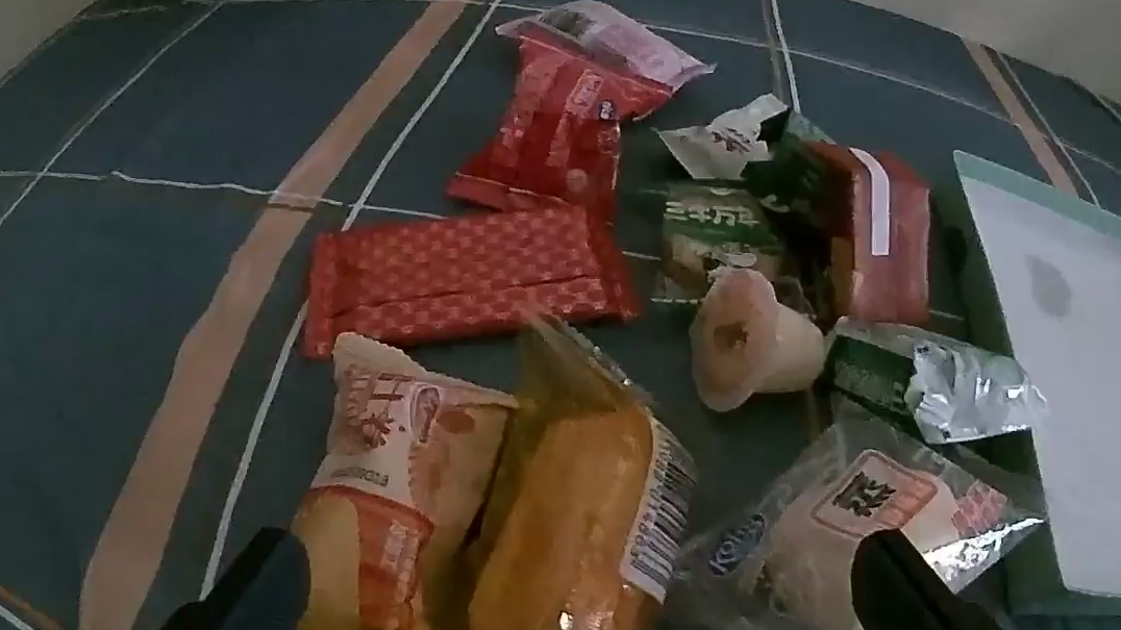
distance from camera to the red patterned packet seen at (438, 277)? 8.9 in
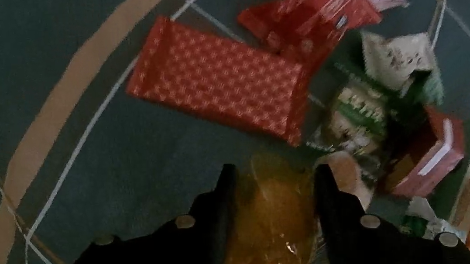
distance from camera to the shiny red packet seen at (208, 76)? 6.6 in
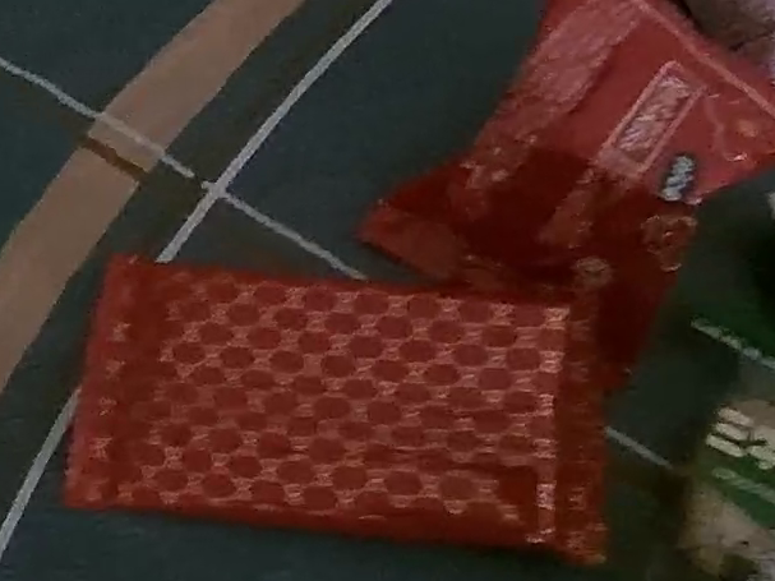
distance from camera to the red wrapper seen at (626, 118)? 5.8 in
